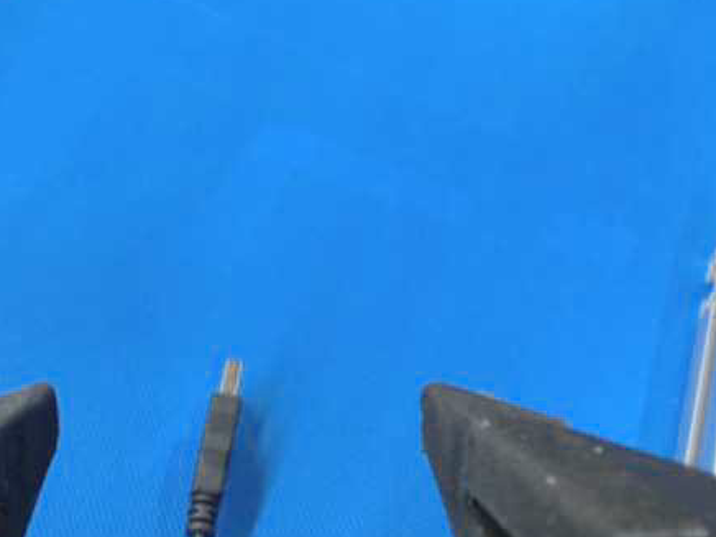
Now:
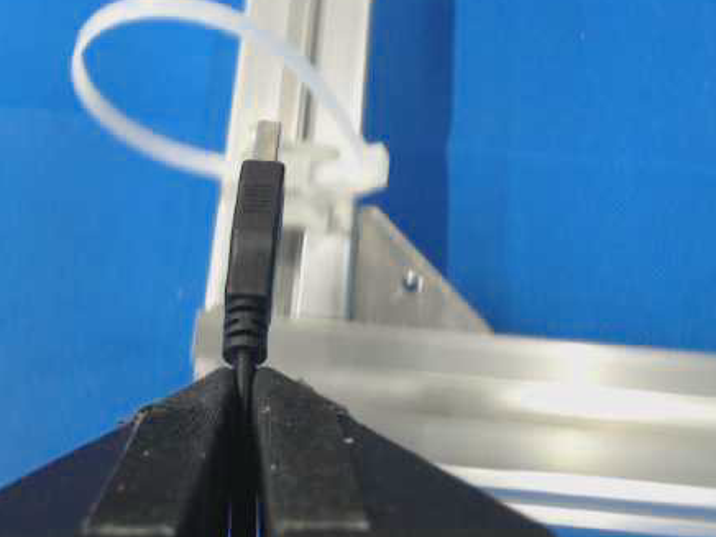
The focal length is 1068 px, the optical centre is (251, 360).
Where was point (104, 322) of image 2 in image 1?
out of view
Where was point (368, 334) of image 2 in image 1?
out of view
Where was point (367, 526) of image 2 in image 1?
on the gripper
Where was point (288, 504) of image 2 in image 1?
on the gripper
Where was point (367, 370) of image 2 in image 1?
out of view
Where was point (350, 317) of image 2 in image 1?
out of view
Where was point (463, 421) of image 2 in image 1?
out of view
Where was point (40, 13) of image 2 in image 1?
out of view
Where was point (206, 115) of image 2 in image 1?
out of view
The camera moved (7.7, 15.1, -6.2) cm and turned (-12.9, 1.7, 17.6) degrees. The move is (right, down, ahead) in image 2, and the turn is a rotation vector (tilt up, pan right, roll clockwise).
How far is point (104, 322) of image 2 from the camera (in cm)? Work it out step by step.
Match in image 1: out of view, so can't triangulate
Depth by eye: about 24.7 cm
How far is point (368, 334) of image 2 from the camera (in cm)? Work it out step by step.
Match in image 1: out of view, so can't triangulate
Depth by eye: about 21.3 cm
